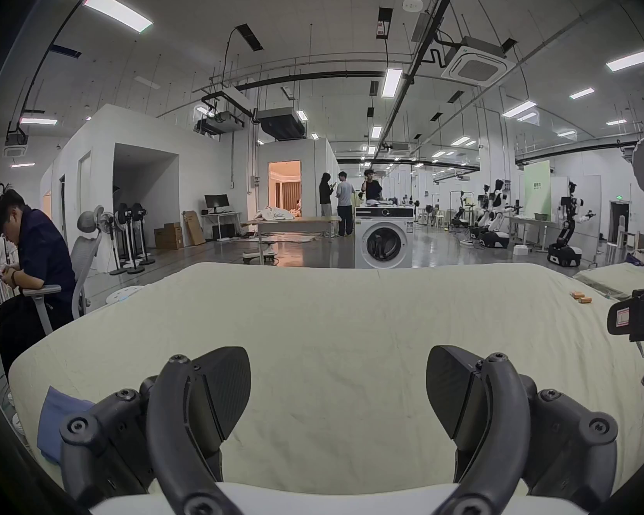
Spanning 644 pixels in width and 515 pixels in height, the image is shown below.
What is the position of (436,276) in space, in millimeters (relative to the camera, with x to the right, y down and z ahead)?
(481, 86, 844)

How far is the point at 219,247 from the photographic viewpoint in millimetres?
4961

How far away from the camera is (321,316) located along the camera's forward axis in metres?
0.588

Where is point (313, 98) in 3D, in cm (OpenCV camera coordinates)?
(-43.3, -632.3, 726.9)

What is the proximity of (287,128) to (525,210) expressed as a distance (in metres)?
6.887

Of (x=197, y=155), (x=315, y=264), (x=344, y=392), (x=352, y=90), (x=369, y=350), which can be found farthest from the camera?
(x=352, y=90)

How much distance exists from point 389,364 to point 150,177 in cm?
682.2

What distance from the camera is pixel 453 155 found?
6.834 meters

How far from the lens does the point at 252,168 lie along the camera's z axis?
6578 mm

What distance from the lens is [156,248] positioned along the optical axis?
15.866ft

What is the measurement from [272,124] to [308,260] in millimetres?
4378

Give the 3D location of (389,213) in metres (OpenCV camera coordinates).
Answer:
(0.654, -0.427, 2.025)

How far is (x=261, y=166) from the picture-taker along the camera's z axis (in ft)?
22.531

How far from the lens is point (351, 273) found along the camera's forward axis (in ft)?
3.143

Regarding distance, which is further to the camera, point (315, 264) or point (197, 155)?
point (197, 155)

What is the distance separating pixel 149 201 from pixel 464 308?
6863 millimetres

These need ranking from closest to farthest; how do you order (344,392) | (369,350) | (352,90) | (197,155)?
(344,392) → (369,350) → (197,155) → (352,90)

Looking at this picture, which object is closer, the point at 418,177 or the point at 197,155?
the point at 197,155

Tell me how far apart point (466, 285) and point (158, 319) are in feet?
3.500

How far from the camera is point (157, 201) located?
469.2cm

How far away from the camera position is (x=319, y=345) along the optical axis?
0.464 m

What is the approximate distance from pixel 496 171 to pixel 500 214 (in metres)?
2.587

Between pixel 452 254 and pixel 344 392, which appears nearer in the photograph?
pixel 344 392
